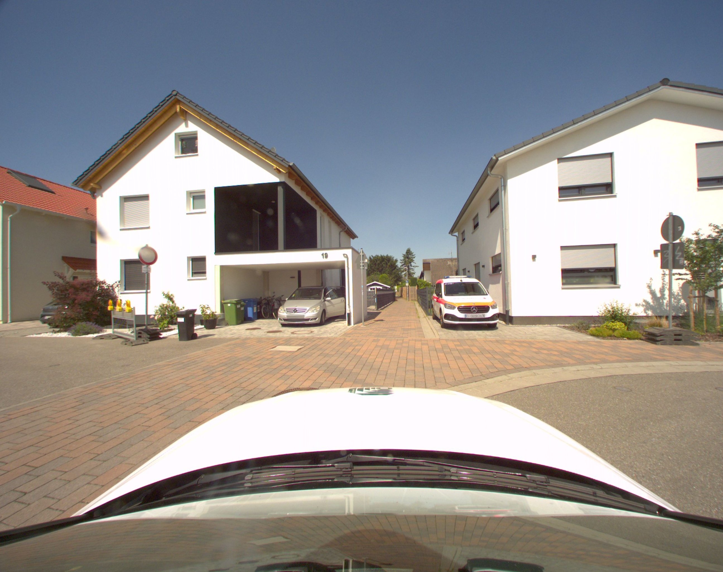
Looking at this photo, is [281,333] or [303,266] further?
[303,266]

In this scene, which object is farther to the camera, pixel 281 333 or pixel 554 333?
pixel 281 333

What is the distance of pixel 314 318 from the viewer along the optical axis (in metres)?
10.4

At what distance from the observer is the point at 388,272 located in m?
42.7

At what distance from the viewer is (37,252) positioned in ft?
46.9

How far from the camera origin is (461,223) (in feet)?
60.9

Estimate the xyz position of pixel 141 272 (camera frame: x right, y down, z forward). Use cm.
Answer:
(-1019, -53, 1225)

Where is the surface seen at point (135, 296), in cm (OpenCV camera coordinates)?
(-1032, 52, 1209)

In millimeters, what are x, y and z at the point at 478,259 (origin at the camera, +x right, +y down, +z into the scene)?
(5989, -1340, 14428)

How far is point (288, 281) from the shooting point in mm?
15645

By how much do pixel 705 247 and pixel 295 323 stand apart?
12098mm

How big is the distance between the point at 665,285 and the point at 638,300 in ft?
2.98

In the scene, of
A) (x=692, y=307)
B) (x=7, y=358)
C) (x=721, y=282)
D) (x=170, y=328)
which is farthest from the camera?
(x=170, y=328)

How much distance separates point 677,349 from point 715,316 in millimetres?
3514

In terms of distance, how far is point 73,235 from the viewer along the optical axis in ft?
52.2

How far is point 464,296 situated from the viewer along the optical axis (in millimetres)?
9134

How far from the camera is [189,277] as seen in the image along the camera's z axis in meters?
11.9

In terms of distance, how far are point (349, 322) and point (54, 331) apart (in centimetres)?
1155

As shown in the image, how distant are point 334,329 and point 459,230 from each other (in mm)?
14449

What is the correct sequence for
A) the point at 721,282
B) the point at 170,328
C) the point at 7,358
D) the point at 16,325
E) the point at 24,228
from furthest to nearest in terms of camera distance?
the point at 24,228, the point at 16,325, the point at 170,328, the point at 721,282, the point at 7,358

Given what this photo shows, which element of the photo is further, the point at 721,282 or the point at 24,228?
the point at 24,228

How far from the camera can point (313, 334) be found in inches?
335

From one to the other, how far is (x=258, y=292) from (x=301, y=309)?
5.97 meters
